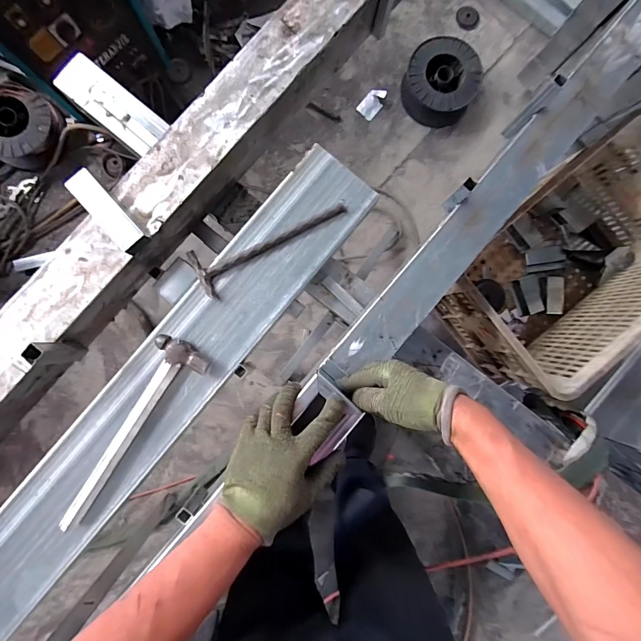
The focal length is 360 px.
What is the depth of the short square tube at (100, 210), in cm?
53.9
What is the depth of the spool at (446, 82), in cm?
128.1
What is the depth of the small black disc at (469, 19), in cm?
132.6
